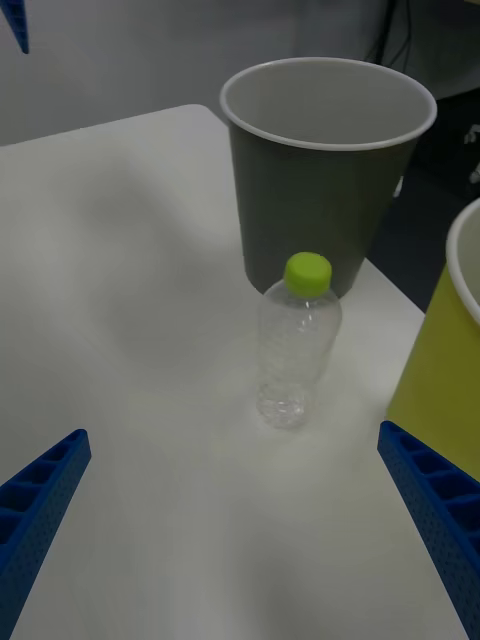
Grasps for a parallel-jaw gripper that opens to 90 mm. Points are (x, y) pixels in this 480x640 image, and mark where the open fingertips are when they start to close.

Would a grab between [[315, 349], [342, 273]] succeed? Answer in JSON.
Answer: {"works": false, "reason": "slips"}

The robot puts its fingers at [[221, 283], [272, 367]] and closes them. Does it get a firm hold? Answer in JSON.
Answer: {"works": false, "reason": "misses"}

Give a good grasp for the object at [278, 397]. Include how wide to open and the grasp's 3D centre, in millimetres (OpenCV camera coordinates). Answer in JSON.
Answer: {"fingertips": [[273, 263], [342, 334]], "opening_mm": 83, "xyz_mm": [51, -20, 290]}

